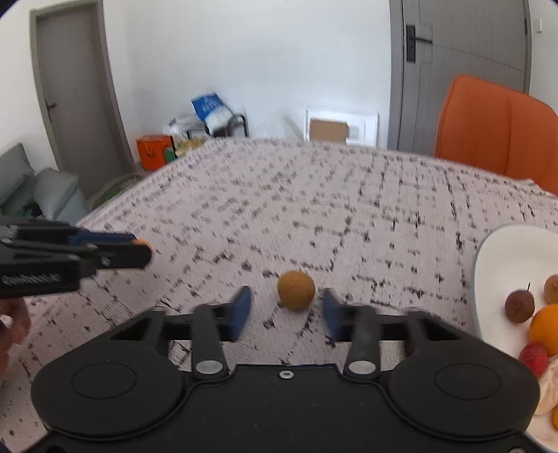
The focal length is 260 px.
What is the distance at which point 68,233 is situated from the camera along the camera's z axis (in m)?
0.144

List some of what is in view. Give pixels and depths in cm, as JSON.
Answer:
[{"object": "white bowl", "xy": [488, 265], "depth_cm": 14.1}, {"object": "brown round fruit", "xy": [295, 290], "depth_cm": 16.2}]

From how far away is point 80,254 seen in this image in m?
0.117

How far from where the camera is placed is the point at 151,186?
344 millimetres

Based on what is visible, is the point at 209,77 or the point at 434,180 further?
the point at 209,77

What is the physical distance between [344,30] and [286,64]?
43.9 centimetres

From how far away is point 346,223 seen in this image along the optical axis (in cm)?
23.5

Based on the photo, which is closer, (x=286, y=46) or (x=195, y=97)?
(x=286, y=46)

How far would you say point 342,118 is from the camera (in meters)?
1.486

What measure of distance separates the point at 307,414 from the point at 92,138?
107.75 inches

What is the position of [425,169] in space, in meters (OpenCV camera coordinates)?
(0.198, -0.085, 0.326)

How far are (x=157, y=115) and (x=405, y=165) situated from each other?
2400mm

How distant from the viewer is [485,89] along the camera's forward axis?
17.14 inches

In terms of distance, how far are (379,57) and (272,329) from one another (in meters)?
1.557

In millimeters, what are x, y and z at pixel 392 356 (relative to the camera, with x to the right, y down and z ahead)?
(58, 70, 122)

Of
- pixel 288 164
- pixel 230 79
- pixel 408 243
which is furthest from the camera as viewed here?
pixel 230 79

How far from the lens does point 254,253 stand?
0.215 m

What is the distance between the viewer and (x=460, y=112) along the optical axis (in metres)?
0.448
